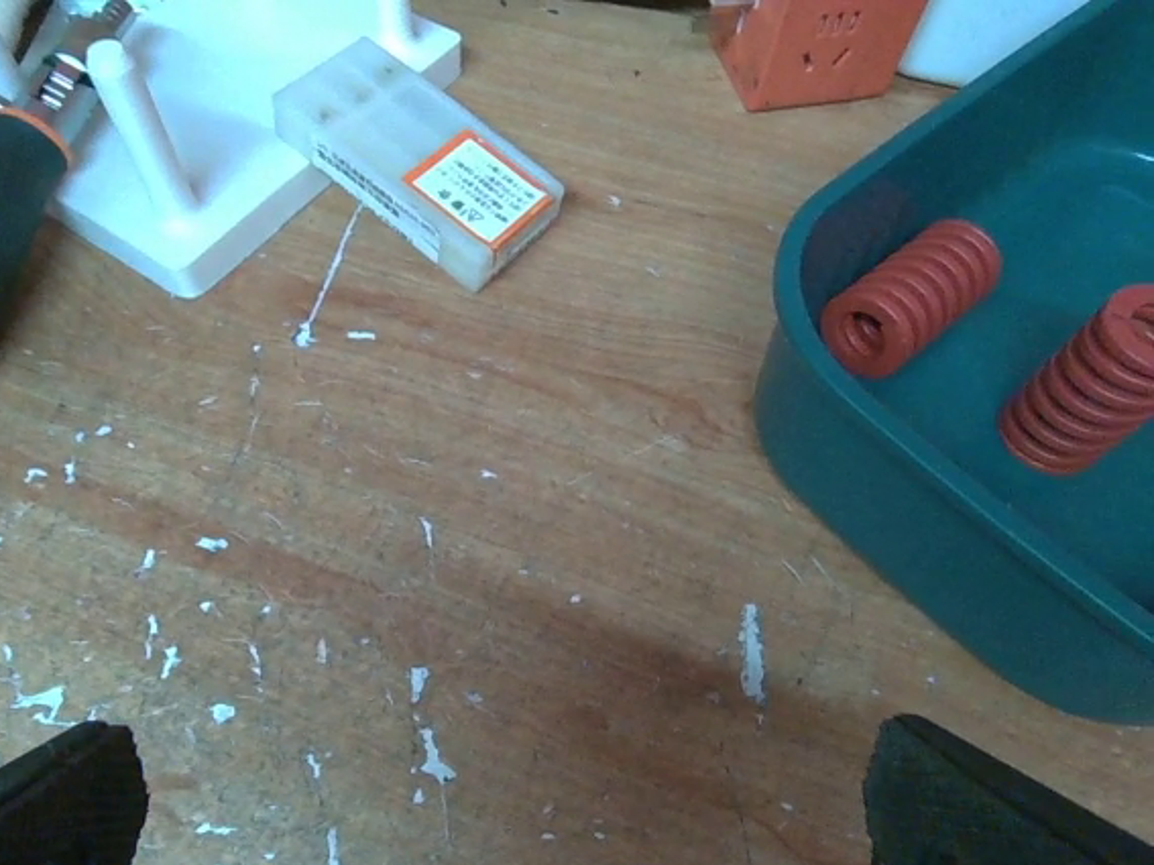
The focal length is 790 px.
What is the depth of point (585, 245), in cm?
28.6
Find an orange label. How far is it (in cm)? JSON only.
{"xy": [424, 171], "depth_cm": 26.9}
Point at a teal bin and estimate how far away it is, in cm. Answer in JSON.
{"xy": [951, 509], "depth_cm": 17.3}
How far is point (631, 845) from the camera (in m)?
0.191
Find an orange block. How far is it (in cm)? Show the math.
Location: (809, 41)
Edges: (719, 55), (900, 55)
Apparent size = 900 - 719 = 181 px
Actual size ~ 7.0 cm
Distance from the camera = focal length * actual size / apparent size = 790 * 7.0 / 181 = 30.6 cm
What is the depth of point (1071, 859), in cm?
6.2
